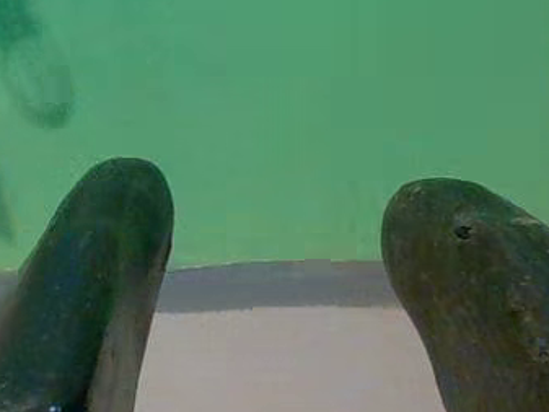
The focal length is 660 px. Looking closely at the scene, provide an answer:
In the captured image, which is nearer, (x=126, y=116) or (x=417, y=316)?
(x=417, y=316)

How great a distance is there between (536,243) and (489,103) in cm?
19.3

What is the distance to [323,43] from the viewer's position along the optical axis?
9.42 inches

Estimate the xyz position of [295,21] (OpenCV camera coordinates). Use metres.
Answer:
(0.007, -0.067, 0.234)

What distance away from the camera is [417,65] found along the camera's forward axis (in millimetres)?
244

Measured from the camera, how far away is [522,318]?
0.223ft

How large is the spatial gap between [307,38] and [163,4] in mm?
54

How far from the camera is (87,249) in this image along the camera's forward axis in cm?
7.0

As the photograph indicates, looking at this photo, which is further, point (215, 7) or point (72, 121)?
point (72, 121)

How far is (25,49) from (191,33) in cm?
6.7

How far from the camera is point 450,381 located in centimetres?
8.6

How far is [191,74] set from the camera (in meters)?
0.251

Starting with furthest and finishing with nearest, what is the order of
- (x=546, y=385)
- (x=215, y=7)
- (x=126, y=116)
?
(x=126, y=116) > (x=215, y=7) > (x=546, y=385)

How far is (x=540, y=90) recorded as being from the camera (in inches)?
9.83

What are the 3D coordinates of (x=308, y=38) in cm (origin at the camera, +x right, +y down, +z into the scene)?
(1.2, -6.2, 23.8)

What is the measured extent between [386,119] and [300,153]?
3.8 cm

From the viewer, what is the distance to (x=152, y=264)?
3.46 inches

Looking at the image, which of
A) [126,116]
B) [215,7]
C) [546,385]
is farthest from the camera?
[126,116]

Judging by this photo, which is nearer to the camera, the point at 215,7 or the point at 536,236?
the point at 536,236

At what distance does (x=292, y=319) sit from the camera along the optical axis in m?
0.364

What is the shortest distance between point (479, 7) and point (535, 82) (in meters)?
0.039

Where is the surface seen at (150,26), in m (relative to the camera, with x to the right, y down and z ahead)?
(-0.046, -0.067, 0.237)

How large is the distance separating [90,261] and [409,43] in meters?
0.194
